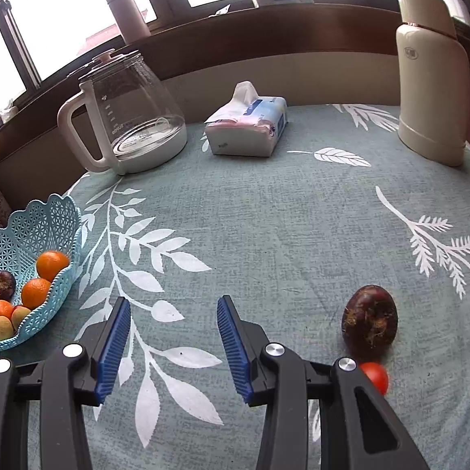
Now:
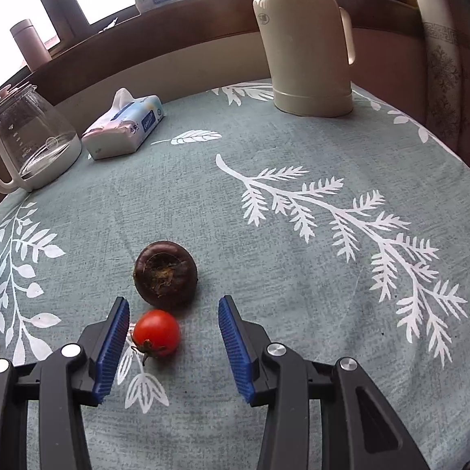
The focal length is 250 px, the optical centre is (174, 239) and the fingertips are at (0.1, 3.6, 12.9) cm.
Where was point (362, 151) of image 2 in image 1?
out of view
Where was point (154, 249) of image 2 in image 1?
[371, 295]
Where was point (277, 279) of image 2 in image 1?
[445, 332]
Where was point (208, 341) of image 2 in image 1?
[401, 390]
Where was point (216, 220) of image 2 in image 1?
[394, 264]
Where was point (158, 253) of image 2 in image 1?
[378, 301]
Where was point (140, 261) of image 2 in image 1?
[359, 307]
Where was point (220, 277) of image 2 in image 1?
[407, 327]
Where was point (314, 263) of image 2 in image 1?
[465, 319]
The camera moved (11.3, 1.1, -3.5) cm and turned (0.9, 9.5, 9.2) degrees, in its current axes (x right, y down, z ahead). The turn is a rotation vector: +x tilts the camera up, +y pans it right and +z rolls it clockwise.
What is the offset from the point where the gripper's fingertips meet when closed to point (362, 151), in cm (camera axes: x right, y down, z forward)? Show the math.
In image 1: out of view, so can't triangulate
Depth by eye ≈ 18.8 cm
Right of the camera ≈ 19.1 cm
Down from the camera ≈ -8.9 cm
Offset = (right, down, depth) - fingertips = (19.1, -8.9, 18.8) - (0.1, 3.6, 12.9) = (19.0, -12.5, 5.9) cm
Between the fingers? no
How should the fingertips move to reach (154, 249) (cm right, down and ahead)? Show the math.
In image 1: (371, 295)
Lens distortion: too large to triangulate
Depth by eye ≈ 16.0 cm
Right of the camera = (x - centre x) * depth / focal length = (154 - 174) * 16.0 / 250 = -1.3 cm
Down from the camera = (y - centre y) * depth / focal length = (249 - 239) * 16.0 / 250 = 0.6 cm
Offset = (right, down, depth) - fingertips = (-1.3, 0.6, 16.0) - (0.1, 3.6, 12.9) = (-1.4, -3.0, 3.1) cm
Between the fingers? no
